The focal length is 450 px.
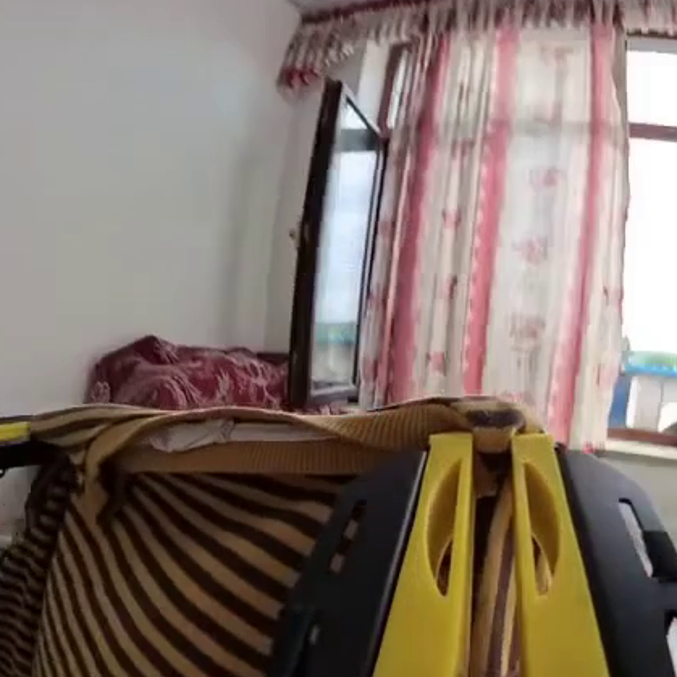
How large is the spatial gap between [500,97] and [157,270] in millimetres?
1994

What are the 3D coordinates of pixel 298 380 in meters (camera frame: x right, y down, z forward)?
(-0.201, 0.200, 2.270)

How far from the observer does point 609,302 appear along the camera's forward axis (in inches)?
76.18

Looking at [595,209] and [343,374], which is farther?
[343,374]

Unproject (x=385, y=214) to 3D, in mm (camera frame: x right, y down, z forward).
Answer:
(238, -696, 2528)

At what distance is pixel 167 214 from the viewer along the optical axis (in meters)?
2.316

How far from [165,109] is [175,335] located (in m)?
1.161

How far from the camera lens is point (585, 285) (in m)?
1.972

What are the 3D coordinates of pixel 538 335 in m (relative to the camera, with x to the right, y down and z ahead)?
(0.972, -0.043, 2.087)

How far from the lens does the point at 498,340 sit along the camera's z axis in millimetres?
2204

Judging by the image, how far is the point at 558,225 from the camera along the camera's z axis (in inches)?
81.66

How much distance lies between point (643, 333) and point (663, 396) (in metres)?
0.370

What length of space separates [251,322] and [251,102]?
1.359 m

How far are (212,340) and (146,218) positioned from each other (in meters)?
0.775

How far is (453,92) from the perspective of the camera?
240.4 cm

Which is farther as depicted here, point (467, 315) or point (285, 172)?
point (285, 172)

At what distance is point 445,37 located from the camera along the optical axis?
7.975ft

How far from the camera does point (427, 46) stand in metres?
2.487

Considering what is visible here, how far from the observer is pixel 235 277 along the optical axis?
277.0 cm

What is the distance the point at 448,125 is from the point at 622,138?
0.940 m
